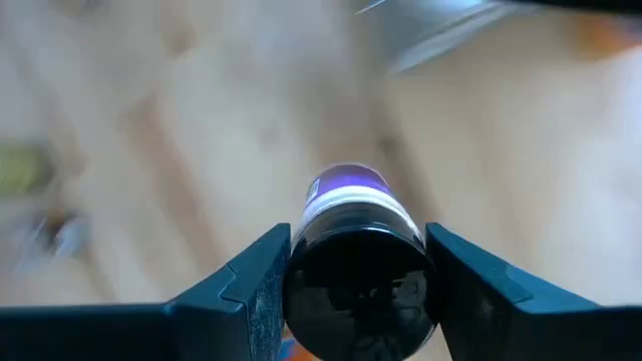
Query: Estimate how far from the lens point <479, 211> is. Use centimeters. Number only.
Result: 23.6
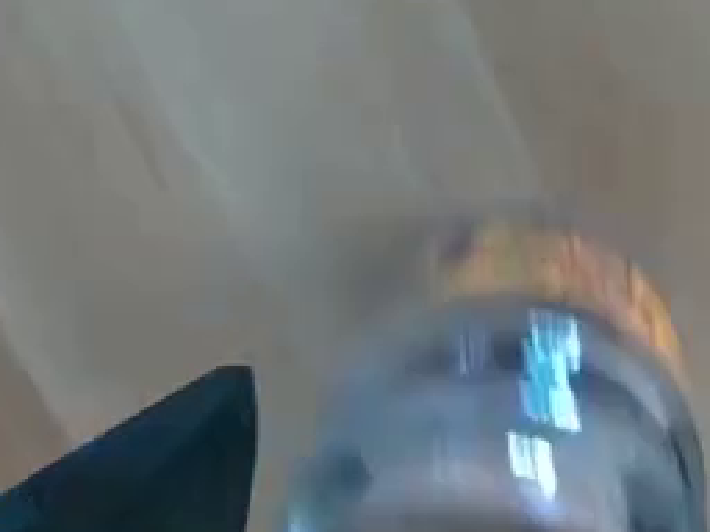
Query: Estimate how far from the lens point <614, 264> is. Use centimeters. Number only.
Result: 11.8
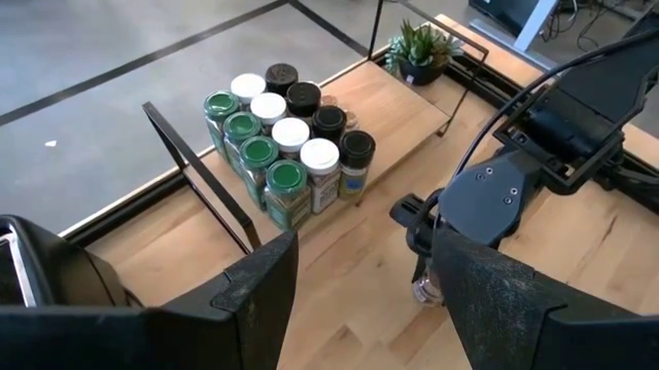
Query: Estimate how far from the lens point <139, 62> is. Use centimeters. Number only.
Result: 180.7
